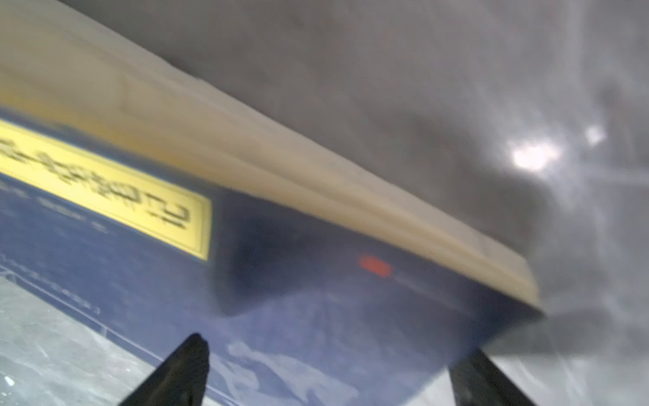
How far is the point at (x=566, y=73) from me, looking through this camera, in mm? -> 56 mm.
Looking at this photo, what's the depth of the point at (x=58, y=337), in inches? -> The depth is 7.0 in.
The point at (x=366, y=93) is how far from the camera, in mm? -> The camera is 68 mm from the point at (x=366, y=93).
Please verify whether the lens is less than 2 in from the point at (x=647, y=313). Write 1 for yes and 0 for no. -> 0
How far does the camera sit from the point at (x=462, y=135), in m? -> 0.067 m, roughly.
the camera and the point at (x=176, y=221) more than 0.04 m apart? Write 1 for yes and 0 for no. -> 1
